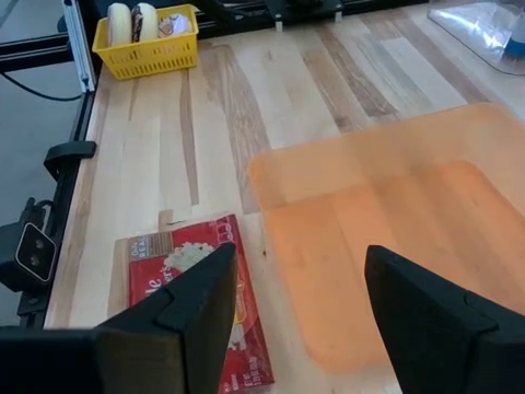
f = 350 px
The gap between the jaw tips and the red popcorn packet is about 9.6 inches.
